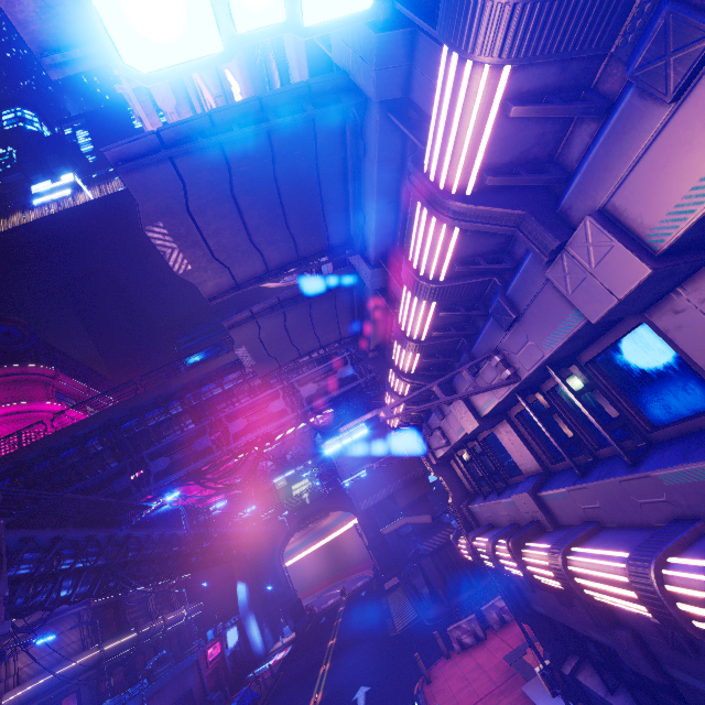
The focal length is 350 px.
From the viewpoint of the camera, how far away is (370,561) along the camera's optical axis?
6178cm

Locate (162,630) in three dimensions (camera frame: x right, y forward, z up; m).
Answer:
(-20.06, 37.22, -29.37)

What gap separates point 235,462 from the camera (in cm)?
5666

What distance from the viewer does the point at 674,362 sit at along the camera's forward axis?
399cm

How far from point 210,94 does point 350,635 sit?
36.8m

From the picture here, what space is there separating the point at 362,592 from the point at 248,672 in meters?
15.2

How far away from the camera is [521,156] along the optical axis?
3.52 m

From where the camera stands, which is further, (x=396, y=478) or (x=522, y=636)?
(x=396, y=478)

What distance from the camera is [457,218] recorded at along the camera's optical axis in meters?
3.99

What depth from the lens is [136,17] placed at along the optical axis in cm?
79

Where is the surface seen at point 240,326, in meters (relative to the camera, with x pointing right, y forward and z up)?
(-3.16, 9.95, 0.73)

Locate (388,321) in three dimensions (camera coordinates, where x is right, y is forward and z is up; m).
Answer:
(1.22, 11.98, 1.07)

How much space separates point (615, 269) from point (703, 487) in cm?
243

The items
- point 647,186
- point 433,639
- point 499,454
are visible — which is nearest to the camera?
point 647,186

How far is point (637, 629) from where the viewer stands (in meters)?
5.71

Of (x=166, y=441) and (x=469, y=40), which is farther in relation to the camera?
(x=166, y=441)

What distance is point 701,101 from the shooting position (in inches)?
92.0

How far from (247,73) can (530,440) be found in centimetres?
1084

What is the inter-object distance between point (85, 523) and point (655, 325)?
21165 millimetres

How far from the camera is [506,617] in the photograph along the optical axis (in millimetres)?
15852

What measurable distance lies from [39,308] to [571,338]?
88.6 meters

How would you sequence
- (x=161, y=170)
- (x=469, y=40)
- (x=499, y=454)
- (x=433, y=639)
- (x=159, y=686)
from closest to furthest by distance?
(x=469, y=40)
(x=161, y=170)
(x=499, y=454)
(x=433, y=639)
(x=159, y=686)

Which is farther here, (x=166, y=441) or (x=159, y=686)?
(x=159, y=686)
